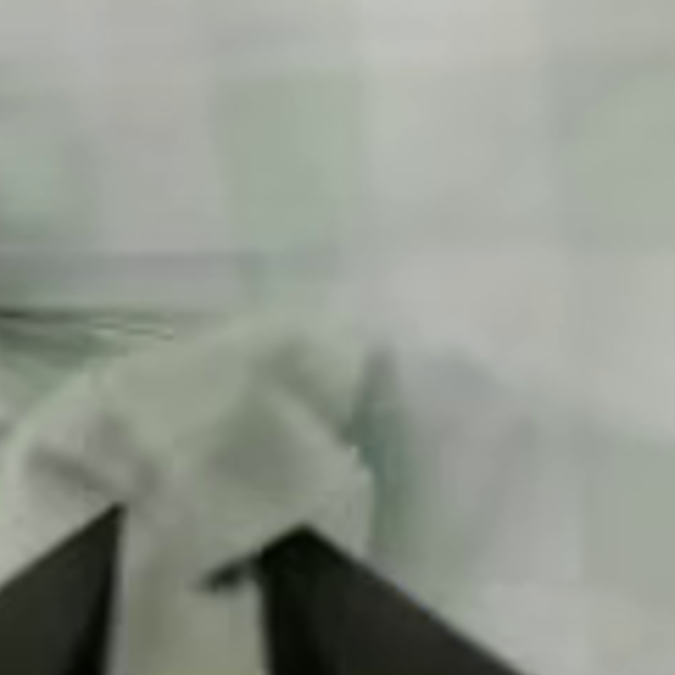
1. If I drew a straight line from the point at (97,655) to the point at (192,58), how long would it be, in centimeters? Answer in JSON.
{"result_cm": 17.5}
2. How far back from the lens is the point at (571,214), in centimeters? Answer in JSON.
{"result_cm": 27.7}
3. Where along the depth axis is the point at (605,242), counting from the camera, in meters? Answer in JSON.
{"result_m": 0.276}
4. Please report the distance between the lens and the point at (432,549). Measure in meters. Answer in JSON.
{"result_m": 0.315}
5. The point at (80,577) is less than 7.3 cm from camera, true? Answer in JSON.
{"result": false}
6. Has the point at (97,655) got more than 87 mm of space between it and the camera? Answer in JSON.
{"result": true}
